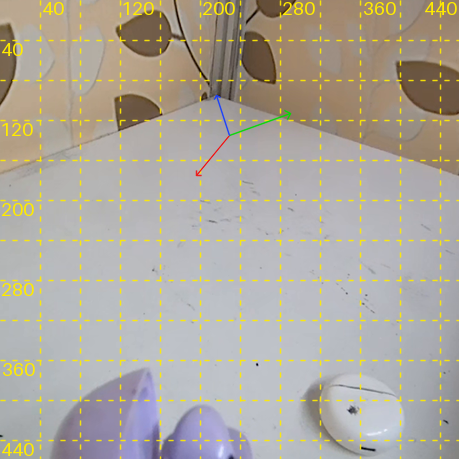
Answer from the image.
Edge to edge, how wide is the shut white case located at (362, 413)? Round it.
~5 cm
